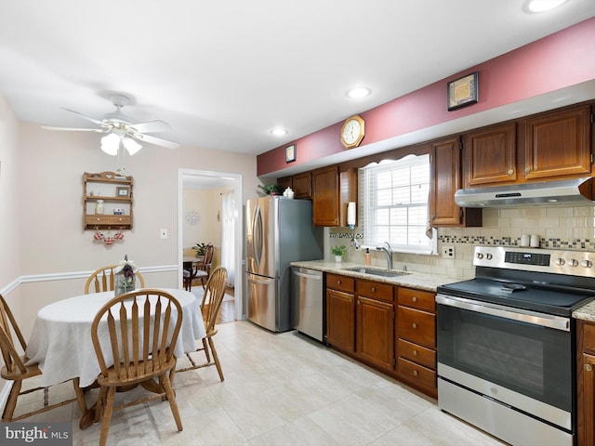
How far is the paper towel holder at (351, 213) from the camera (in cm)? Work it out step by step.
Edge pixels: (351, 201), (351, 229)
True size ~ 32.7 cm
Apparent size = 229 - 201 = 28 px
Focal length ~ 310 px
Depth = focal length * true size / apparent size = 310 * 32.7 / 28 = 362.0 cm
